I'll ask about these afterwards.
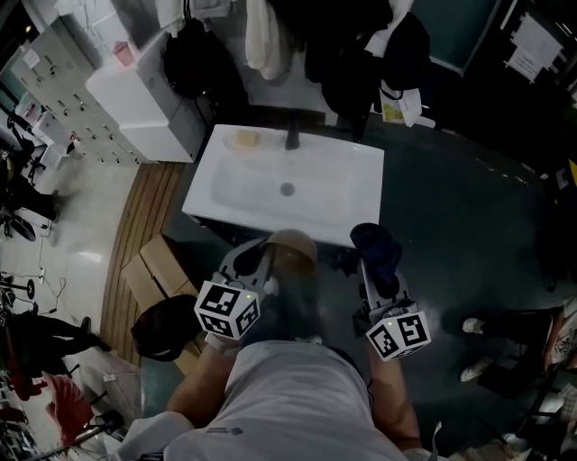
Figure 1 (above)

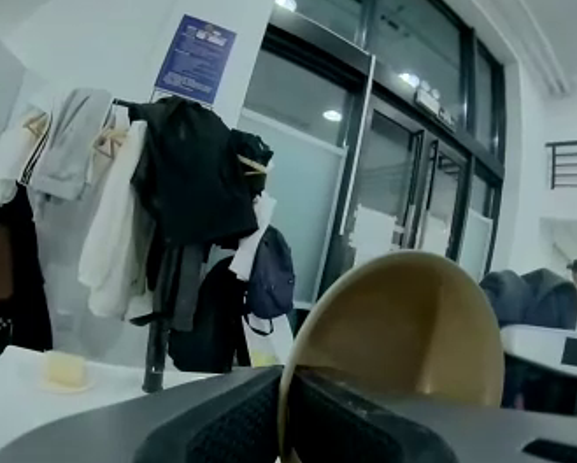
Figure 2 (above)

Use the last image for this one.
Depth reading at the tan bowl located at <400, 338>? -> Approx. 12 cm
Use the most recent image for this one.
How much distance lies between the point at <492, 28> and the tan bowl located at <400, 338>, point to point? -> Approx. 468 cm
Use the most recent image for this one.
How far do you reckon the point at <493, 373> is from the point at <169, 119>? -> Approx. 103 cm
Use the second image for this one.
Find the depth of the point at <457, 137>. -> Approx. 247 cm
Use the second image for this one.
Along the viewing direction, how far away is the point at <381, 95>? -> Approx. 206 cm
